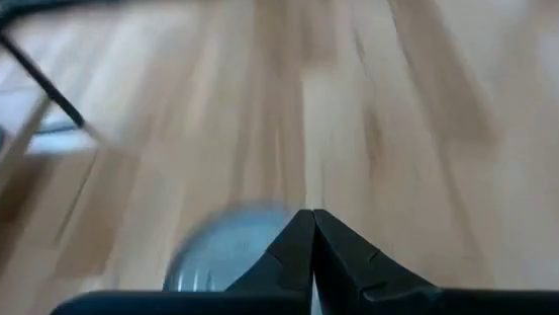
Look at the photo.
Input: How much distance lies between the point at [383, 84] and the point at [513, 102], point to point? In m, please.
Output: roughly 0.099 m
Input: Need depth of the point at [186, 20] from the camera. In m, please.
Output: roughly 0.411 m
Input: depth from camera for the point at [513, 102]
In m, please.
Output: roughly 0.250 m
Input: distance camera the point at [77, 233]
In m, please.
Output: roughly 0.233 m
